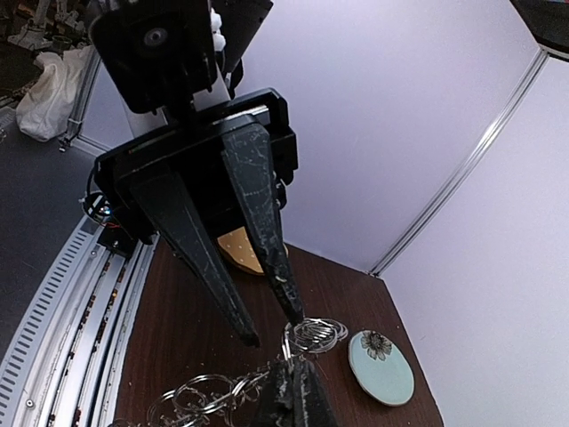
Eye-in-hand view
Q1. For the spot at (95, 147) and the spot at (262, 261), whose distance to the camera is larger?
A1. spot at (95, 147)

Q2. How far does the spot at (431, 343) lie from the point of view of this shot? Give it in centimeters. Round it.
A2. 70

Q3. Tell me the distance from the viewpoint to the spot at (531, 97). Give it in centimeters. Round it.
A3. 67

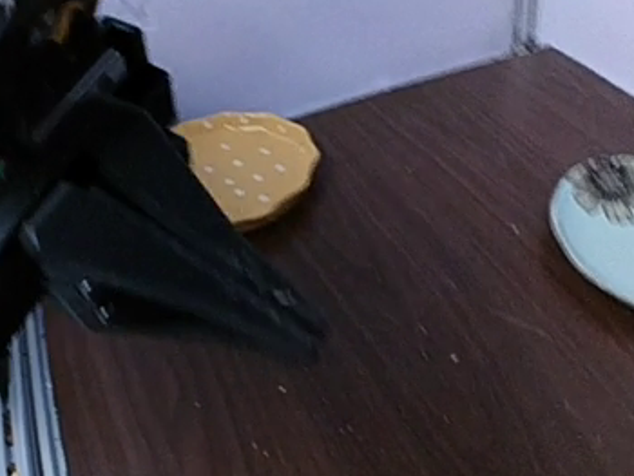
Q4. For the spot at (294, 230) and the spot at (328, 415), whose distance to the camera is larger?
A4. spot at (294, 230)

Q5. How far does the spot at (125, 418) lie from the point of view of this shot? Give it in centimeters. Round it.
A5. 41

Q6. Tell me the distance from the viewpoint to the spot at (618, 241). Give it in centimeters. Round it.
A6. 49

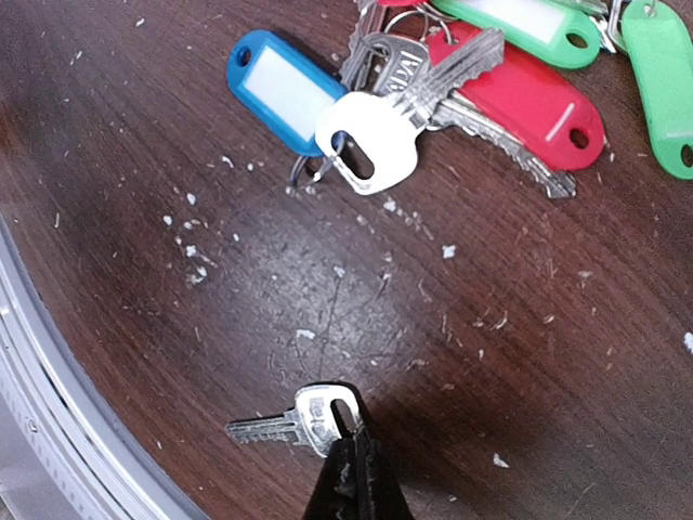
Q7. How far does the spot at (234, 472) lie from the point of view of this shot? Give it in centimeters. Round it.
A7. 12

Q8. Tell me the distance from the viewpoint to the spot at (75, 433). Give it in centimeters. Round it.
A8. 16

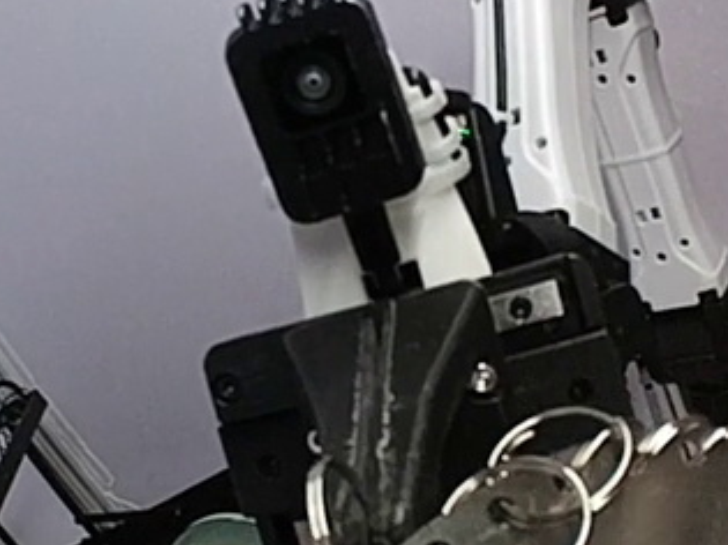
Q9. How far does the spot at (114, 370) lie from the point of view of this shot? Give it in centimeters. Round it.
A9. 90

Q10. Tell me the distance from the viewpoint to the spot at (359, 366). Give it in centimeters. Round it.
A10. 15

